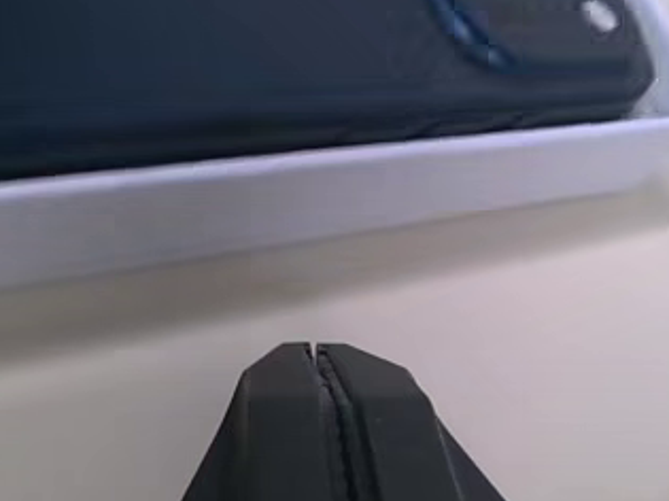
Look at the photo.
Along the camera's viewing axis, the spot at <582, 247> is 16.1 cm out.
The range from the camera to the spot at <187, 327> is 11.5 cm.
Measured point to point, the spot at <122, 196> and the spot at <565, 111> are 8.0 cm apart.
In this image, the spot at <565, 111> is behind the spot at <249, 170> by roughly 3.9 cm.
